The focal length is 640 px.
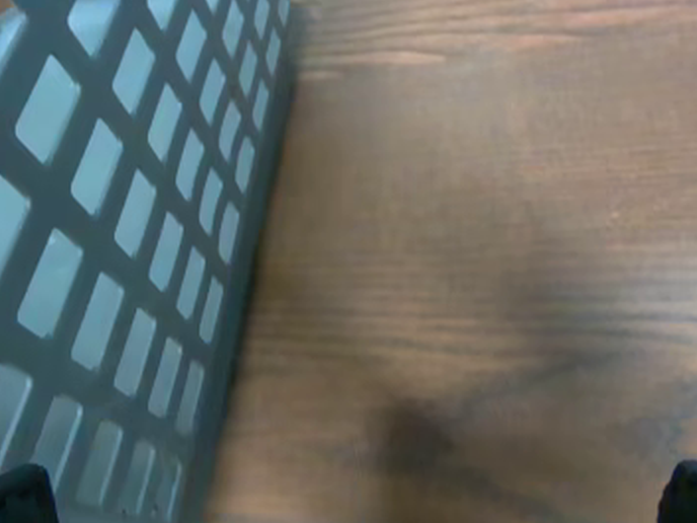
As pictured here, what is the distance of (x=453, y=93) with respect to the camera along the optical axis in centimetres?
34.3

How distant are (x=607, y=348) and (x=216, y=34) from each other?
19.5 centimetres

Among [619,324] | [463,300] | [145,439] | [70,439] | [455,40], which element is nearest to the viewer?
[70,439]

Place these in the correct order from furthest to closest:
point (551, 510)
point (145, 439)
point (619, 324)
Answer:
point (619, 324) → point (551, 510) → point (145, 439)

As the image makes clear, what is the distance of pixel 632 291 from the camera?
26.3cm

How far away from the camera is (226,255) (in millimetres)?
262

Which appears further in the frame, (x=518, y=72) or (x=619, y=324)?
(x=518, y=72)

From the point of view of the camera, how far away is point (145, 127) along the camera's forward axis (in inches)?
7.58

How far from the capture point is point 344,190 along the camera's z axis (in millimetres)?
330

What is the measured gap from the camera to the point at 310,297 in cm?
30.4

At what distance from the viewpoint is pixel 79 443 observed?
165 mm

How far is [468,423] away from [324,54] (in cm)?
23.9

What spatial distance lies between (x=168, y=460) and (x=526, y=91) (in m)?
0.25

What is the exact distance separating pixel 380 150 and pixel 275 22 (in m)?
0.08

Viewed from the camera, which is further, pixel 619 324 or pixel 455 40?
pixel 455 40

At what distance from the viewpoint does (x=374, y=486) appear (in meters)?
0.25

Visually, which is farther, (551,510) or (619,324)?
(619,324)

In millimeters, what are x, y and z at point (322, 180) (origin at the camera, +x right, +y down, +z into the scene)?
(-13, -42, 337)

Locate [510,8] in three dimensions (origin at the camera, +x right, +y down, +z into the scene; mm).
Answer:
(92, -144, 365)

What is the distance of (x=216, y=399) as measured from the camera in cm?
26.6

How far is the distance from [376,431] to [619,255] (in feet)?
0.42

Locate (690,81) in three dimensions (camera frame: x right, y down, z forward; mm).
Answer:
(165, -87, 307)

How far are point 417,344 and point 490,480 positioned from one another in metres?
0.06
